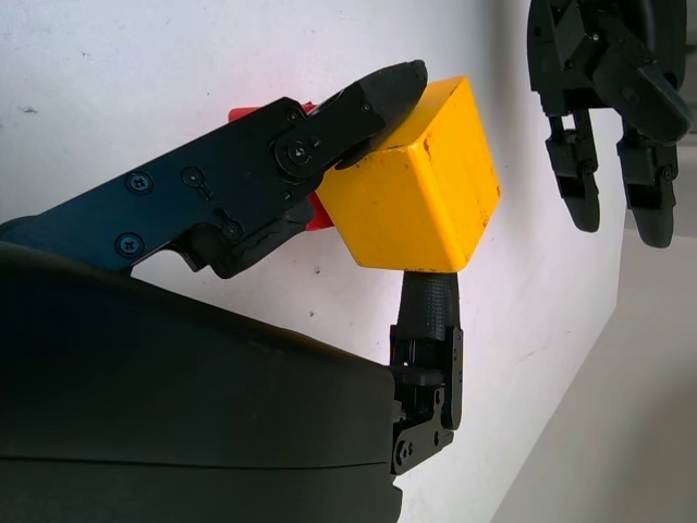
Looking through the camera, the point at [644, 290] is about 112.2 centimeters away.
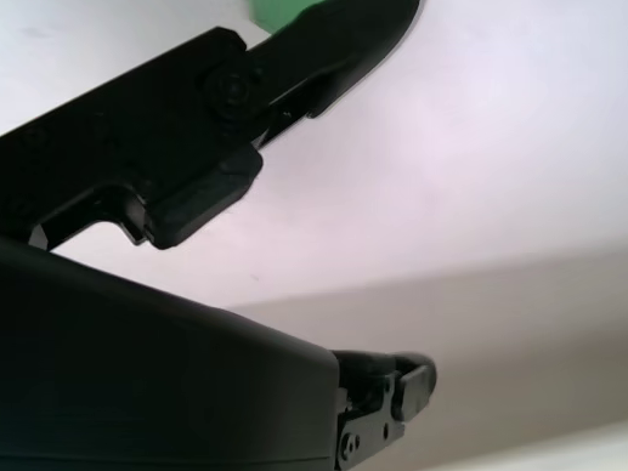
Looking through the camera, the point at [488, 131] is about 44.9 centimeters away.
